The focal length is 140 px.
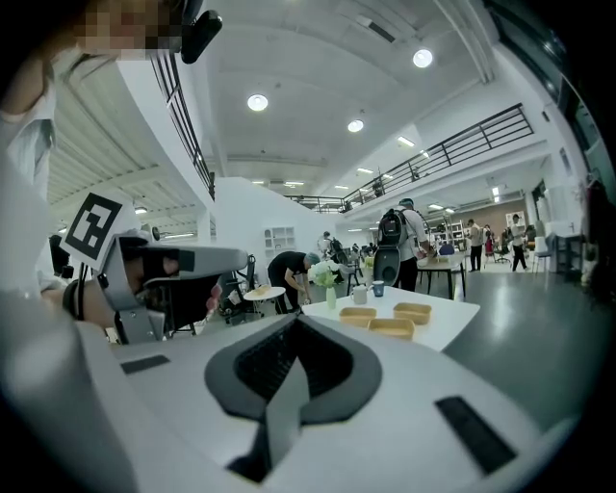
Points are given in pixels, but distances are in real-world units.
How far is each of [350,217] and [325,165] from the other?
275.0 cm

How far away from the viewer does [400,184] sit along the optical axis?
4.082 metres

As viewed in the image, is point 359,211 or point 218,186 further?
point 359,211

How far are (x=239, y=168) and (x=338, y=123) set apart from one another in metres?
4.136

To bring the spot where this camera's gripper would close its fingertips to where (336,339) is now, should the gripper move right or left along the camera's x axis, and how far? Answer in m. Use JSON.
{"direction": "right", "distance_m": 0.027}

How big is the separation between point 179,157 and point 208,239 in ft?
6.119

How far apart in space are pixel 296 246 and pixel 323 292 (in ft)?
5.304

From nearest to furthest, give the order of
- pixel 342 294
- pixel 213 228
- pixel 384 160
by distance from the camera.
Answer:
pixel 342 294 → pixel 213 228 → pixel 384 160

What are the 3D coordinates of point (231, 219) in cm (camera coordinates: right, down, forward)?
(-191.2, -74.5, 382.8)

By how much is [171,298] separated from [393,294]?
3.514ft

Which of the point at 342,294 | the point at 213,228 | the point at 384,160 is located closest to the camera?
the point at 342,294

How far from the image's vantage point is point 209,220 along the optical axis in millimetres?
3036

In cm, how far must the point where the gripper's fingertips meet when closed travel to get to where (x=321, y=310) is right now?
77.3

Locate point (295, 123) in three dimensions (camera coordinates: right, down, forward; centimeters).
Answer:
(-11.3, -397.3, 390.7)

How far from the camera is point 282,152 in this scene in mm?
5202

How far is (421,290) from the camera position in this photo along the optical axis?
7.918ft

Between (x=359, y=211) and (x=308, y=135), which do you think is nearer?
(x=308, y=135)

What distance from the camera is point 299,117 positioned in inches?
145.09

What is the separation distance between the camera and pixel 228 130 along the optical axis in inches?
145.60

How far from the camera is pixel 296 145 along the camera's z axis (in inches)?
194.31

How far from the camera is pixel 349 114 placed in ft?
11.587

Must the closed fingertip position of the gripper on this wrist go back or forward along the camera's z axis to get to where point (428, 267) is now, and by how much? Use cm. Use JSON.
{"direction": "forward", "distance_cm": 123.0}

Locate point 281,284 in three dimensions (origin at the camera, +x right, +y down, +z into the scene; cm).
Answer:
(-27.8, 60.3, 218.4)

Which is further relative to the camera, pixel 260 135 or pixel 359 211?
pixel 359 211

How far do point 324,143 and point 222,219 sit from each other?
4.638 metres

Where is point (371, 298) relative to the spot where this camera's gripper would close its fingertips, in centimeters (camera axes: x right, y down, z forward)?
(47.2, 28.9, 74.9)

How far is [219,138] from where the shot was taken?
3.675 meters
